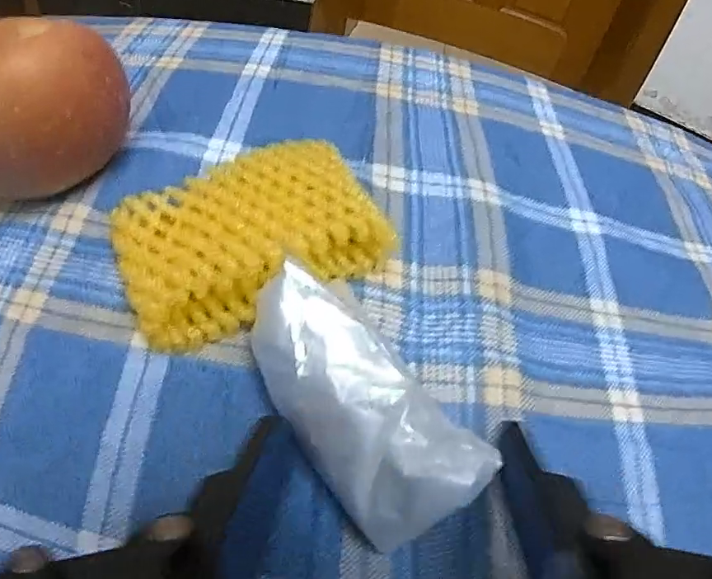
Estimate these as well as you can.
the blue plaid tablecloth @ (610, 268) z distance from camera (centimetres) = 18.5
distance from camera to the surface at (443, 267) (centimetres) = 17.1
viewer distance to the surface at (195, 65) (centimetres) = 22.9
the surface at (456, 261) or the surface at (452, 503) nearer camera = surface at (452, 503)
